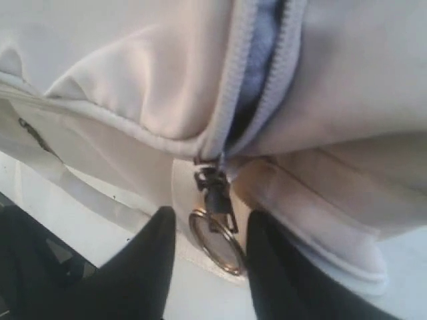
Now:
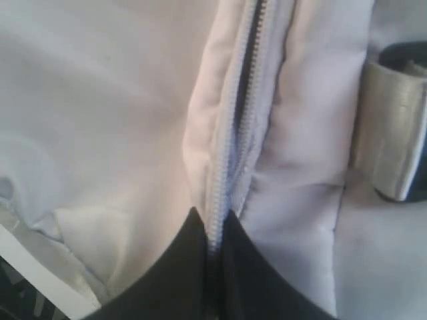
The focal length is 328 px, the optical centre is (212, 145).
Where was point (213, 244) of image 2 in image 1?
moved
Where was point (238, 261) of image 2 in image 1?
on the gripper
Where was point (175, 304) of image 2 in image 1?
on the gripper
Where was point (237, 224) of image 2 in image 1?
on the gripper
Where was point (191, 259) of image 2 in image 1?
on the gripper
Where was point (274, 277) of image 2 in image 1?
on the gripper
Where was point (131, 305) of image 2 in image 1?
on the gripper
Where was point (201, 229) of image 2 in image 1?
on the gripper
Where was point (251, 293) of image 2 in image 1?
on the gripper
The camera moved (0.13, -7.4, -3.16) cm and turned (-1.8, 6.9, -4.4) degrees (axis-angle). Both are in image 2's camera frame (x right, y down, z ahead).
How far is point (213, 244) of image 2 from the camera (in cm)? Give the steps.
Match in image 1: it moved, so can't triangulate
Depth: about 9.7 cm
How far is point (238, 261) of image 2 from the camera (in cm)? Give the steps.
Match in image 1: it moves with the camera, so can't triangulate
Depth: about 8.2 cm
